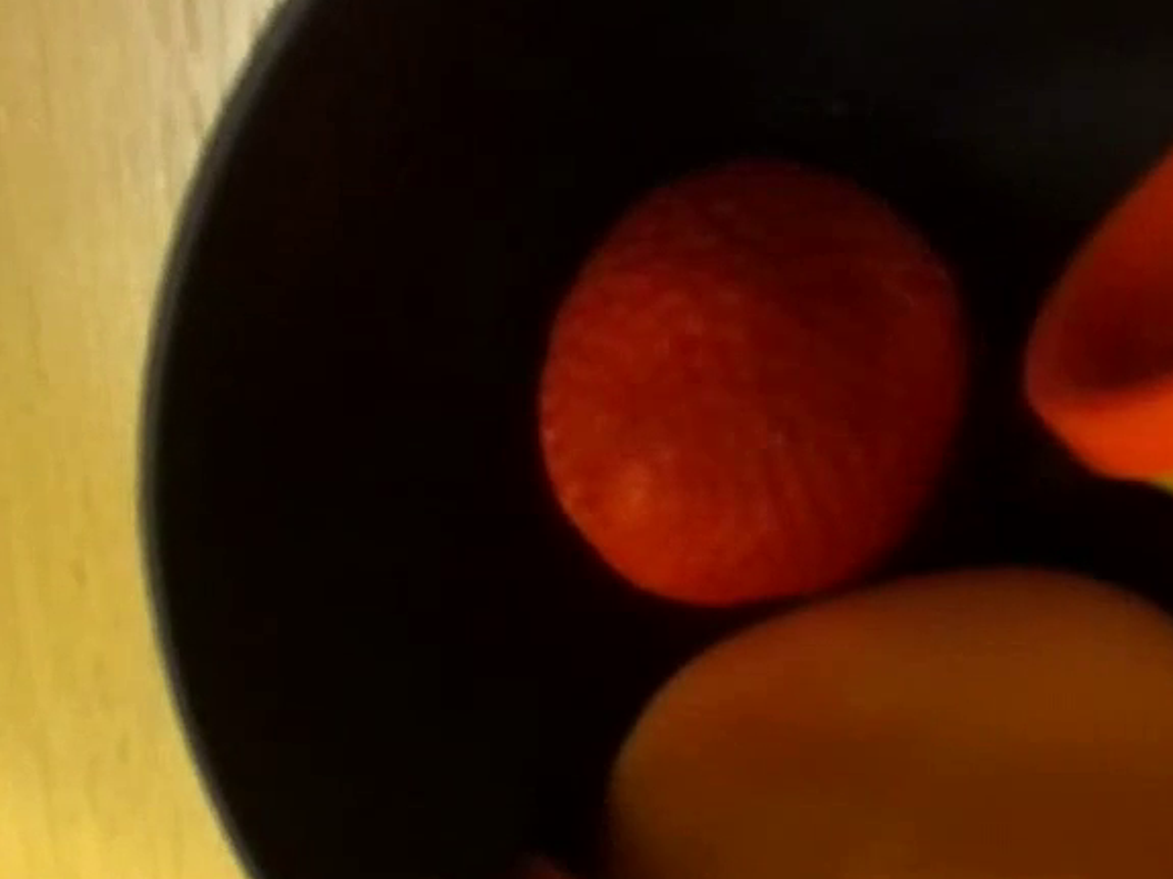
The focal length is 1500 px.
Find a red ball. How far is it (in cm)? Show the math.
Location: (753, 382)
Edges: (709, 605), (797, 166)
Size in pixels = √((797 − 709)² + (605 − 166)²) = 448 px
Actual size ≈ 4.5 cm
Distance = focal length × actual size ÷ size in pixels = 1500 × 4.5 ÷ 448 = 15.1 cm
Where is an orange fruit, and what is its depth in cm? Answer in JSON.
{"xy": [974, 812], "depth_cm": 13.4}
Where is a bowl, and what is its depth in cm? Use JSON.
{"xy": [323, 504], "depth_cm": 14.7}
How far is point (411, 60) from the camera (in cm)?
12.8
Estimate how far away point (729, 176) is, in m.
0.15
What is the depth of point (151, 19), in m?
0.18
